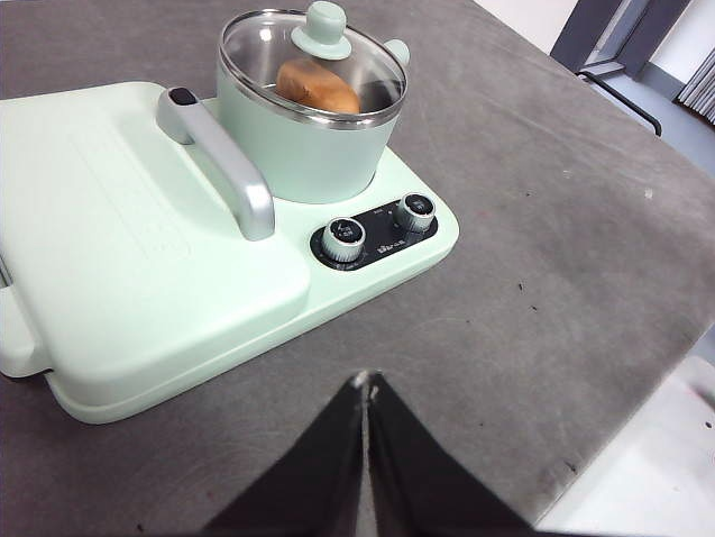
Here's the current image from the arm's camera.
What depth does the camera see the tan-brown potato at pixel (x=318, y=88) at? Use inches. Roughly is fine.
Approximately 16 inches.
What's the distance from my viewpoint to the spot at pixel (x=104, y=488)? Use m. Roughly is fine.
0.32 meters or so.
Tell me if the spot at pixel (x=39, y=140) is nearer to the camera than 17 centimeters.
nope
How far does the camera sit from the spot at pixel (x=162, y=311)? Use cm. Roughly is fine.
Depth: 31 centimeters.
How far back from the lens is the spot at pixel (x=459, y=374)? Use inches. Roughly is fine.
I'd say 17 inches.
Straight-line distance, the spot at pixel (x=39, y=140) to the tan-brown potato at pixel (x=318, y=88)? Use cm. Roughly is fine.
~21 centimeters
